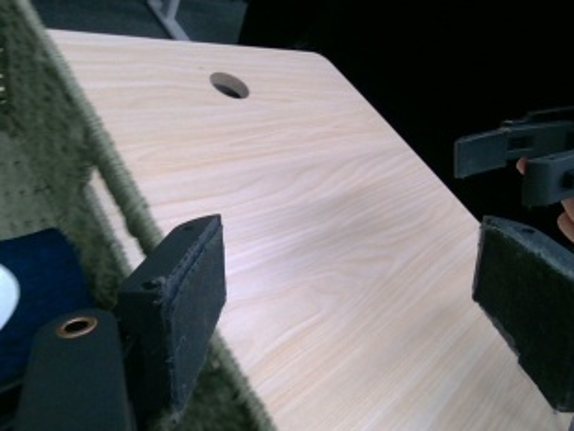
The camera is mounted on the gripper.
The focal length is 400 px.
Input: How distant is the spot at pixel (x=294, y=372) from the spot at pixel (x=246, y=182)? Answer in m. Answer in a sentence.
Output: As the crow flies, the spot at pixel (x=246, y=182) to the spot at pixel (x=294, y=372) is 0.186 m.
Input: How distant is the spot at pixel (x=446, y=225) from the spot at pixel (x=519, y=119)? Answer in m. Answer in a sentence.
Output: As the crow flies, the spot at pixel (x=519, y=119) to the spot at pixel (x=446, y=225) is 0.265 m.
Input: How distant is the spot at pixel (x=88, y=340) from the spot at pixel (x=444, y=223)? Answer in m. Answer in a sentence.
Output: As the crow flies, the spot at pixel (x=444, y=223) to the spot at pixel (x=88, y=340) is 0.510 m.
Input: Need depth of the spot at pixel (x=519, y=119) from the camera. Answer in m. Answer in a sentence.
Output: The spot at pixel (x=519, y=119) sits 0.266 m from the camera.
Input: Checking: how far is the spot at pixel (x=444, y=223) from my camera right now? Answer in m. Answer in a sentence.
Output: The depth of the spot at pixel (x=444, y=223) is 0.515 m.
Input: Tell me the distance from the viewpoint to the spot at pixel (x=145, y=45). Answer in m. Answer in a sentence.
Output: From the look of it, the spot at pixel (x=145, y=45) is 0.473 m from the camera.
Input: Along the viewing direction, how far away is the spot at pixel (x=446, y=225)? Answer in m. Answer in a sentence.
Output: Seen from the camera, the spot at pixel (x=446, y=225) lies at a depth of 0.514 m.
